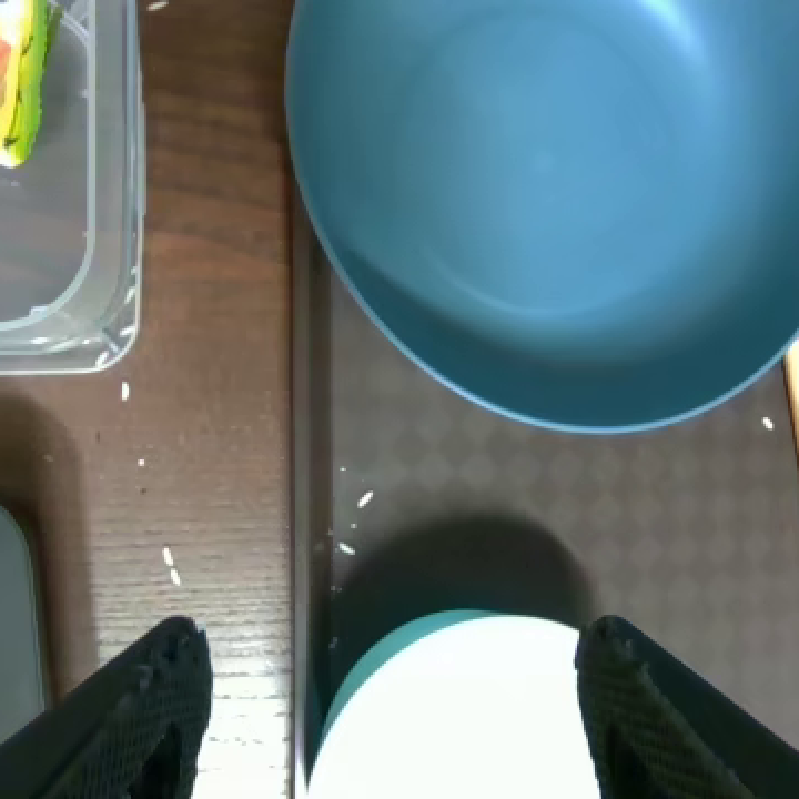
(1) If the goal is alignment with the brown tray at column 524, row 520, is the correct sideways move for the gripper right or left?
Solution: right
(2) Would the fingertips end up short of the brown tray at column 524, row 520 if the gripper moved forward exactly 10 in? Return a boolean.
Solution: False
